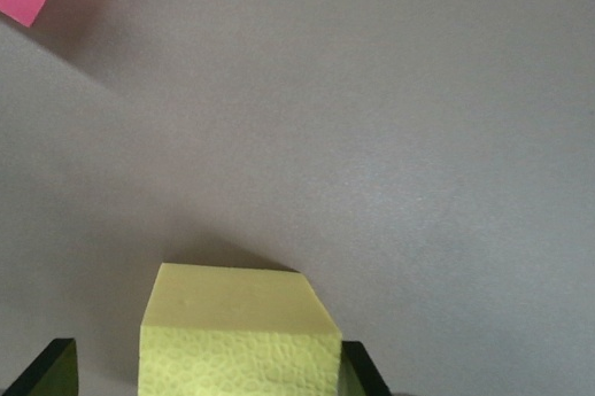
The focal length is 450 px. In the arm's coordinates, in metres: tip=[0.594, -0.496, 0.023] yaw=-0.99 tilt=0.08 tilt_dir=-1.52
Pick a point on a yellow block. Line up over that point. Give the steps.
Yellow block: at (238, 371)
Where the gripper would land: (207, 366)
Offset right in the picture ~ 0.009 m
Offset up in the picture ~ 0.017 m
Picture right, in the arm's axes = (cos(yaw), sin(yaw)) = (cos(-0.99), sin(-0.99)) = (0.549, -0.836)
Picture up, in the arm's axes = (-sin(yaw), cos(yaw)) = (0.836, 0.549)
Move = offset right * picture right + offset up * picture up = 0.009 * (0.549, -0.836) + 0.017 * (0.836, 0.549) = (0.019, 0.002) m
New position = tip + move = (0.594, -0.496) + (0.019, 0.002) = (0.613, -0.494) m
Length of the move = sqrt(0.019**2 + 0.002**2) = 0.019 m
Lined up already (within 0.02 m)? 0.019 < 0.02, so yes
